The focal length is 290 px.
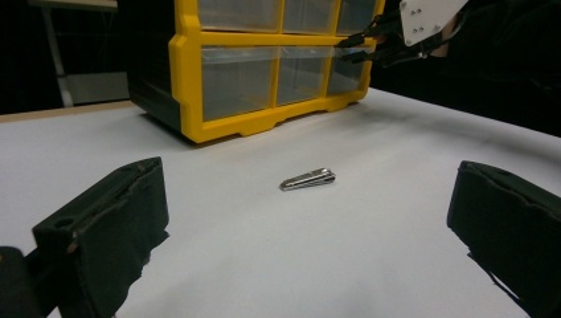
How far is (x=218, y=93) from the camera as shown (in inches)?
12.93

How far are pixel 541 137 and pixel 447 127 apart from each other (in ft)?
0.545

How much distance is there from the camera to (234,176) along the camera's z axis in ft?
0.914

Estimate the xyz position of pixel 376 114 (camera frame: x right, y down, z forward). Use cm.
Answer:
(17.2, -8.0, 51.4)

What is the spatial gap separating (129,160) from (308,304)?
0.729ft

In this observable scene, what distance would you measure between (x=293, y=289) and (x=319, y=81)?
1.176 feet

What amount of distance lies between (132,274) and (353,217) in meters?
0.193

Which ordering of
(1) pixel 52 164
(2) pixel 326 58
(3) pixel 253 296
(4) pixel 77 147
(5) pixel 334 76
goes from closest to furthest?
(3) pixel 253 296, (1) pixel 52 164, (4) pixel 77 147, (2) pixel 326 58, (5) pixel 334 76

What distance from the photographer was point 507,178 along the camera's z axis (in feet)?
0.259

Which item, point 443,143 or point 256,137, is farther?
point 443,143

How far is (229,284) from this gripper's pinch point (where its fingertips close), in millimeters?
96

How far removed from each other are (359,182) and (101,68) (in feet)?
5.828

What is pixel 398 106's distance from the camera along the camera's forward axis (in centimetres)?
57.9

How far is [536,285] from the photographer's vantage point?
0.218 ft

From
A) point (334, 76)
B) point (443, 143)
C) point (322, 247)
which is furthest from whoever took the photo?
point (334, 76)

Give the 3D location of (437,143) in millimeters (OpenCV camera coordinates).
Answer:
(227, -22, 413)

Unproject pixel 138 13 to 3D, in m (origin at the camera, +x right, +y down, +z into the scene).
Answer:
(-0.155, -0.159, 0.311)

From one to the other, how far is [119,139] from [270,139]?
0.175 metres

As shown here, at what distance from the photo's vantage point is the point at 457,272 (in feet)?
0.643

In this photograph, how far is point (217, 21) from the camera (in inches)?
11.49

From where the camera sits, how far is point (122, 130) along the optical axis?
13.68 inches

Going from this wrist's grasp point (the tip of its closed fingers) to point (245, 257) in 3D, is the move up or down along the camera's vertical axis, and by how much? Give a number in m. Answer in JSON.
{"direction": "down", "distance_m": 0.058}

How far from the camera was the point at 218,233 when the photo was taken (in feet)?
0.678

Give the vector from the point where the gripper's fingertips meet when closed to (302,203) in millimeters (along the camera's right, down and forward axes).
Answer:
(9, 31, 138)

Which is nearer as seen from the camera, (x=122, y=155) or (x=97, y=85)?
(x=122, y=155)

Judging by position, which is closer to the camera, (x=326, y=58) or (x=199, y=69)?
(x=199, y=69)

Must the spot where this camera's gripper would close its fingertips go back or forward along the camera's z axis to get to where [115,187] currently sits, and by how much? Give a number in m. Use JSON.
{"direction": "back", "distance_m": 0.042}
